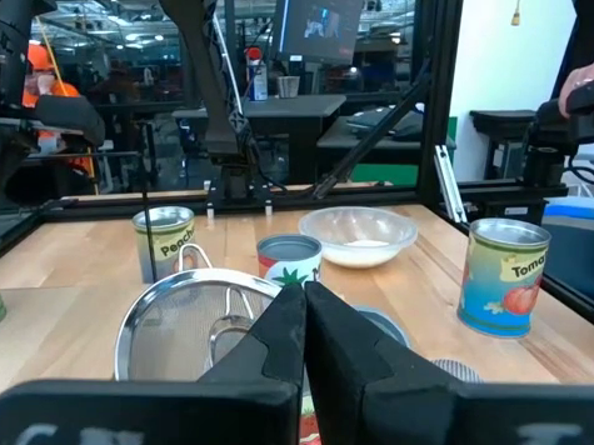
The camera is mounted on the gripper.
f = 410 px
Operator: Scanning the picture left to right like English text, which would you reach first, the short blue-topped can at pixel (507,248) or the large strainer at pixel (190,316)?
Robot: the large strainer
Operator: After a quarter turn clockwise of the image, which of the short blue-topped can at pixel (507,248) or the large strainer at pixel (190,316) lies closer to the right edge?
Robot: the short blue-topped can
Operator: If your gaze crosses the photo side to side and lands on the large strainer at pixel (190,316) earlier than the short blue-topped can at pixel (507,248), which edge is it heading toward, right or left?
Robot: right
